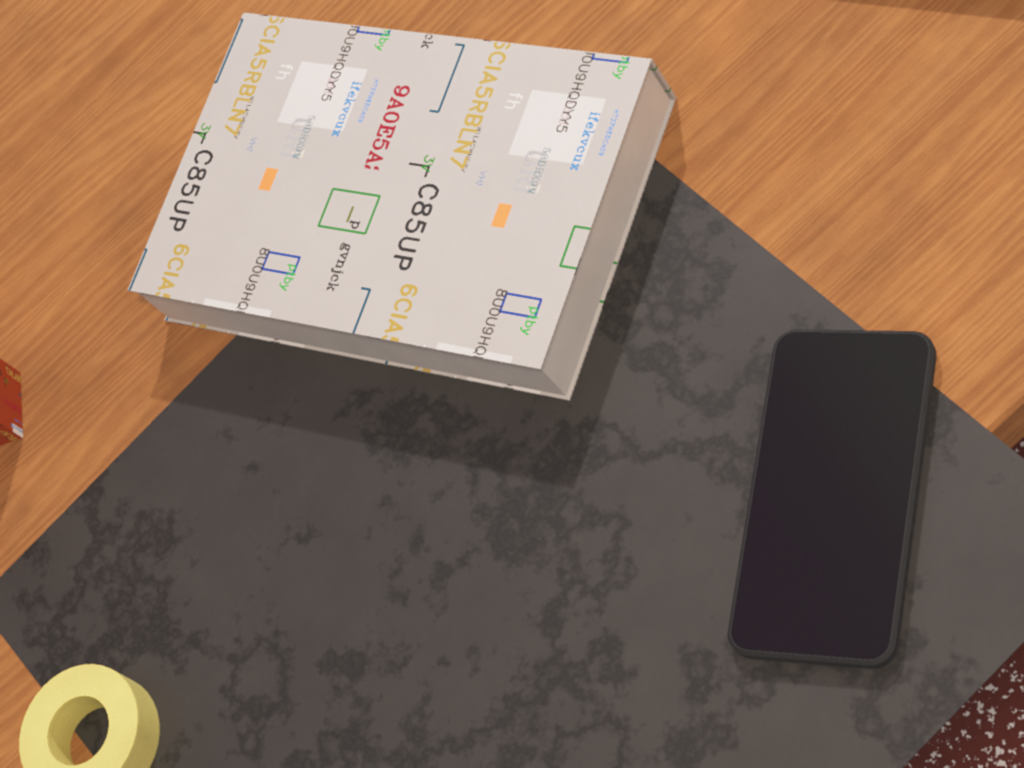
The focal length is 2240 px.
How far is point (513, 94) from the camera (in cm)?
102.6
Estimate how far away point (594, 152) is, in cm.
99.6
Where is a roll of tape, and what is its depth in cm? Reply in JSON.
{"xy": [74, 704], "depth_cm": 101.3}
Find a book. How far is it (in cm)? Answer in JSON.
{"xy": [409, 198], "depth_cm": 102.5}
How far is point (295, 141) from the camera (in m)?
1.065
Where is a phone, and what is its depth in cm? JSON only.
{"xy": [834, 498], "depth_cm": 91.6}
